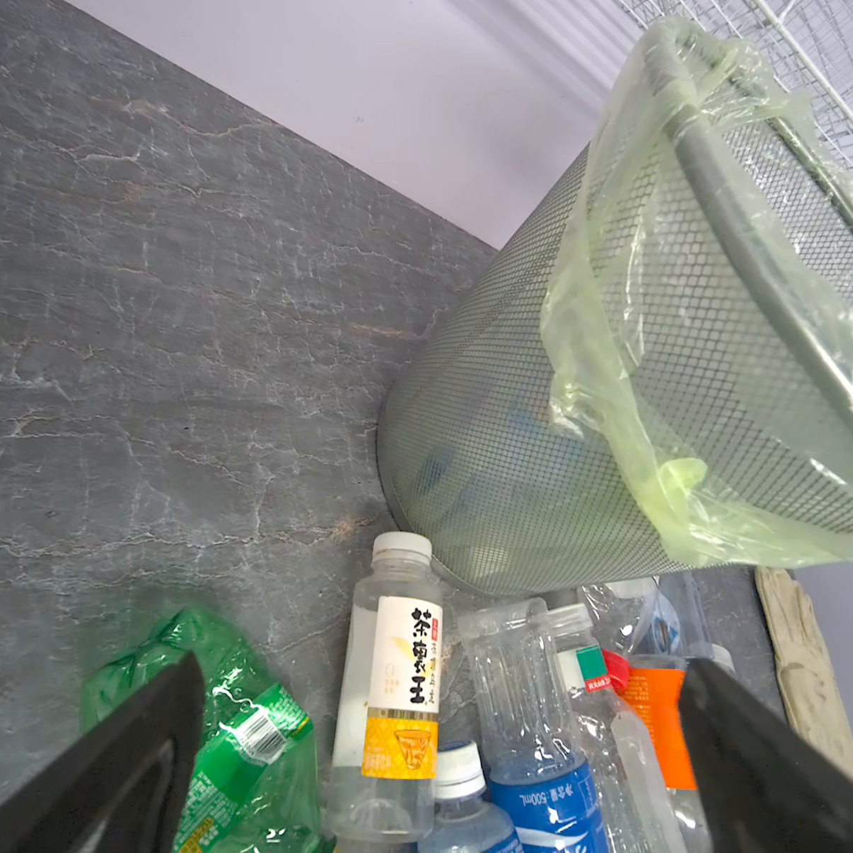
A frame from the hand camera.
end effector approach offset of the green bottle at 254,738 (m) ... 0.093
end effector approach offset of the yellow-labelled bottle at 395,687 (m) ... 0.115
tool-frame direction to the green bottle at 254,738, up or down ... down
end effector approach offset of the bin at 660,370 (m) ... 0.106
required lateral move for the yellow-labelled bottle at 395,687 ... left
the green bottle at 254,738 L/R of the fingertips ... left
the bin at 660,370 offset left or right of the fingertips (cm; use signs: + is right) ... 8.9
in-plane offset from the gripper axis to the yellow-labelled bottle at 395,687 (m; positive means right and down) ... (-0.016, 0.155)
